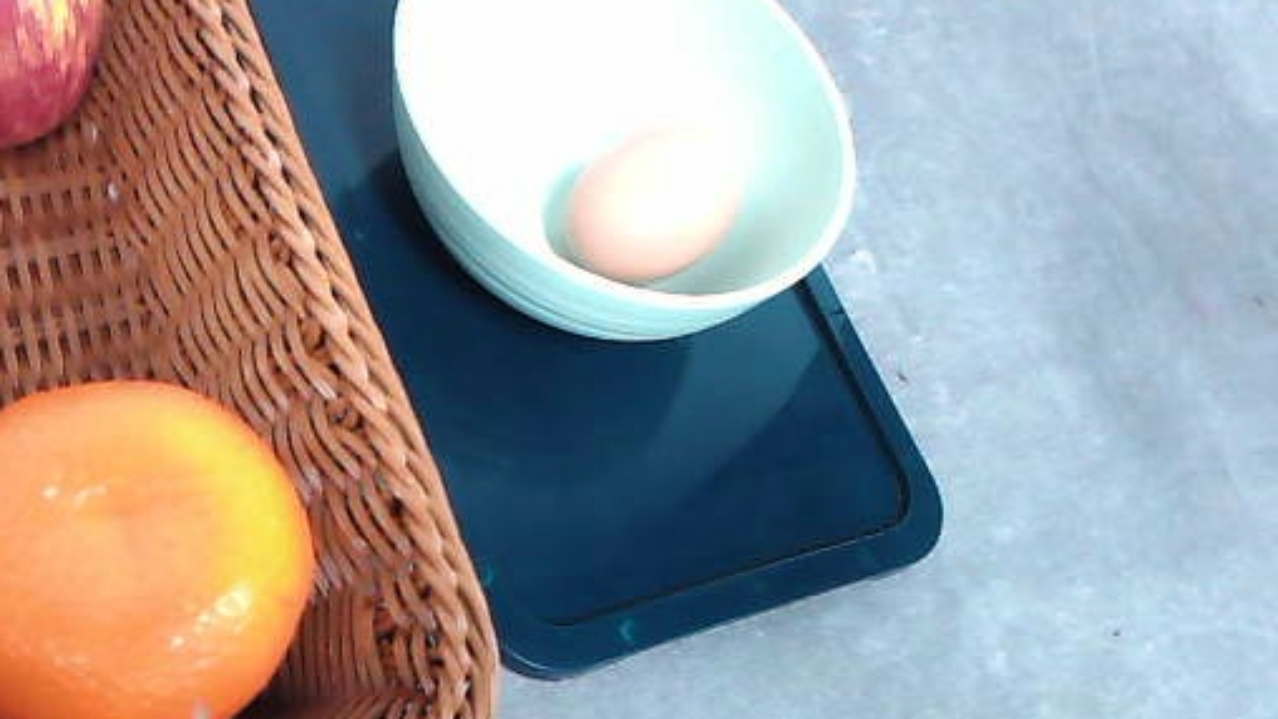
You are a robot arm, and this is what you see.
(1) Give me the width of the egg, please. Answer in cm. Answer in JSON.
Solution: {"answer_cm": 5.4}
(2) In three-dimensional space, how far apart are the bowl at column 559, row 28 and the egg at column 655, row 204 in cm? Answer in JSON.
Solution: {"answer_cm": 7.2}
